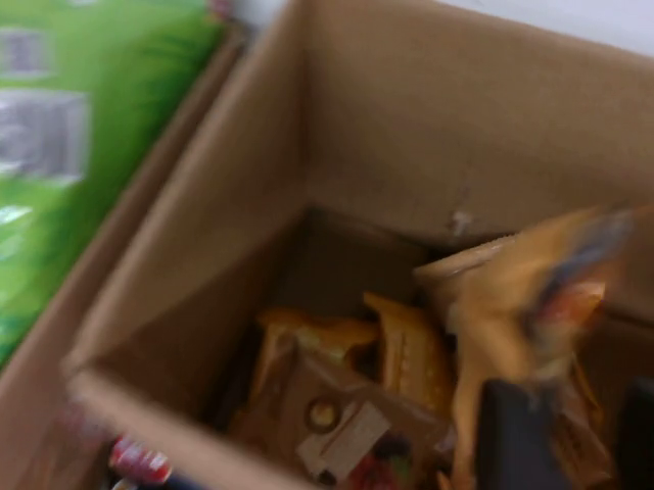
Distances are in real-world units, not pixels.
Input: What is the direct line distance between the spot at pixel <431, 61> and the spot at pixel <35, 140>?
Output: 15.2 cm.
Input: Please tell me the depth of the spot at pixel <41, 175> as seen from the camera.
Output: 21.0 cm.
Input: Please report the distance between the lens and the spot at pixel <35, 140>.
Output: 20.8 cm.
